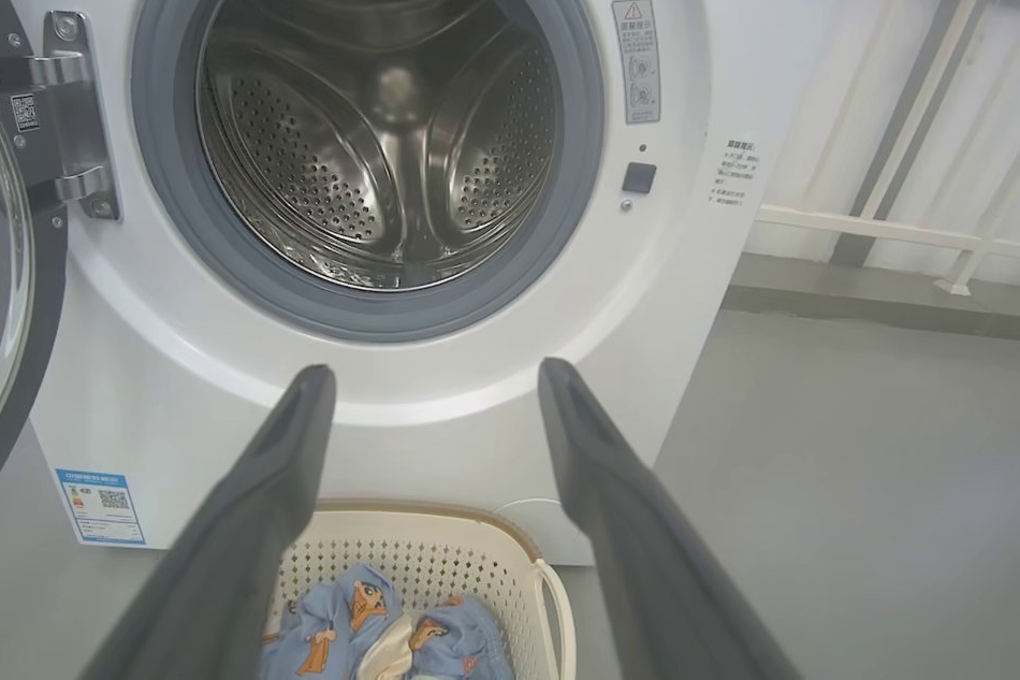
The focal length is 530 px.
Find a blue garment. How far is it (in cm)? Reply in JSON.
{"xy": [457, 638], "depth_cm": 47.3}
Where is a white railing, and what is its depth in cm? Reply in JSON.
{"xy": [1016, 200], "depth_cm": 136.9}
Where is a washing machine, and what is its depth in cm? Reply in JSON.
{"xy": [200, 149], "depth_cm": 39.2}
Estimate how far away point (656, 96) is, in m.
0.375
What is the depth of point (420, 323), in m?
0.459
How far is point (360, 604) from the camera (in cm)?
46.5
